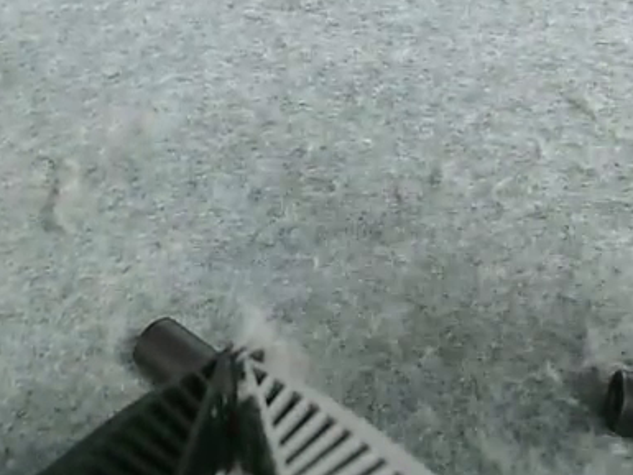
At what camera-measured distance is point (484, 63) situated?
336 mm

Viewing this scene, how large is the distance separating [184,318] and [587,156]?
165 millimetres

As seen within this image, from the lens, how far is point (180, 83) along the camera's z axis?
32.9cm

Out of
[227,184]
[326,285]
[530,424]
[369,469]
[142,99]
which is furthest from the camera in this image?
[142,99]

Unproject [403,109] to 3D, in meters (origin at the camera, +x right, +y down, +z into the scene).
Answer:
(0.036, -0.053, 0.313)

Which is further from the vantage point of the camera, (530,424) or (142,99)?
(142,99)

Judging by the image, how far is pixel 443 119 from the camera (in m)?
0.308

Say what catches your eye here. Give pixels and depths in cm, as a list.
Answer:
- black sleeve [173, 347]: 21.2 cm

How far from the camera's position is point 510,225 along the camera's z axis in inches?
10.40

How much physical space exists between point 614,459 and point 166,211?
0.166m

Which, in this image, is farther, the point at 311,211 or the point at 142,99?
the point at 142,99

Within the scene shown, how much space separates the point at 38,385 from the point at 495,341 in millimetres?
140

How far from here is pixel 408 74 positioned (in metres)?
0.331

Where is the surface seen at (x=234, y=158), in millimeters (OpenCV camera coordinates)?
(-32, -31, 292)

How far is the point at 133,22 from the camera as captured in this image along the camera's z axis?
14.37 inches

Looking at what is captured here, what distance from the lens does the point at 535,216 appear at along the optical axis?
0.877 feet

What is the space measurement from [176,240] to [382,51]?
0.144 m

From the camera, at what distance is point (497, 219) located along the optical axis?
0.876 feet
